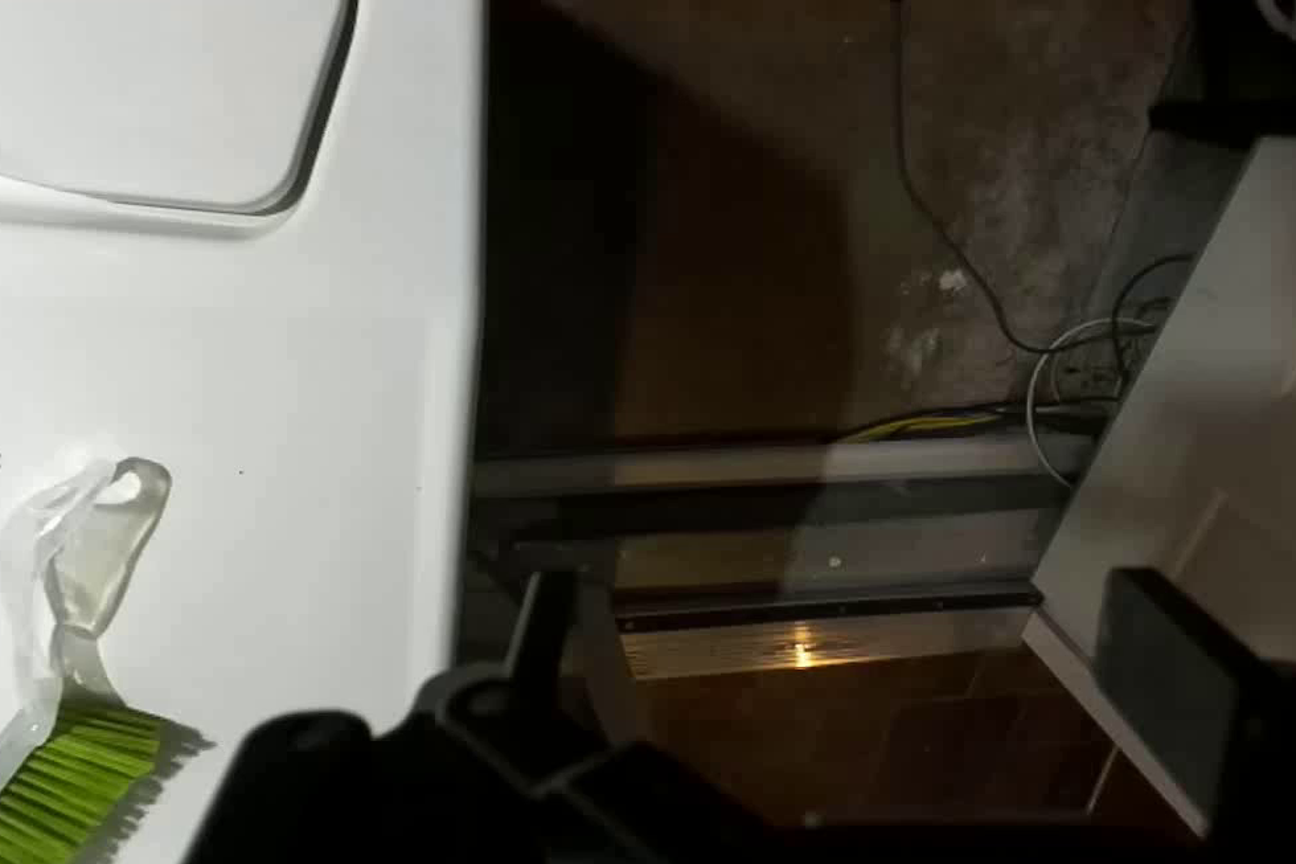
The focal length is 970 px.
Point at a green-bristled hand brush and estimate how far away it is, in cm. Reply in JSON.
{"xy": [66, 789], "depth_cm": 49.4}
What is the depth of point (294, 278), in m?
0.416
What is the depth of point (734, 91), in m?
1.295
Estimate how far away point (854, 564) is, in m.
1.762
